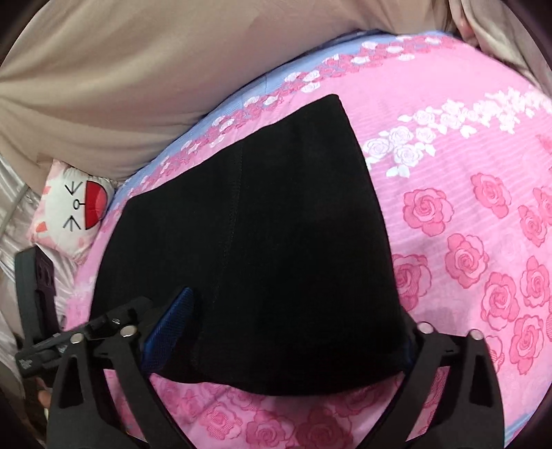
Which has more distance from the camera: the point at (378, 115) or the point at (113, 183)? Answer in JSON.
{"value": "point at (113, 183)"}

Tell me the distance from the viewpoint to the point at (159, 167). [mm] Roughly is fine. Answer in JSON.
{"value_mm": 520}

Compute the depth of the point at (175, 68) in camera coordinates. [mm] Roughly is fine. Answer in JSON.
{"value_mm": 325}

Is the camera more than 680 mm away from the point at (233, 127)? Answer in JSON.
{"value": false}

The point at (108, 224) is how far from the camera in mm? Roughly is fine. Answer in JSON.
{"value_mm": 575}

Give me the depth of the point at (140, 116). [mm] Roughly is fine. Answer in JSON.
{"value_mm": 429}

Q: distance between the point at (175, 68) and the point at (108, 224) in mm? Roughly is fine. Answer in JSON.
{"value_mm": 559}

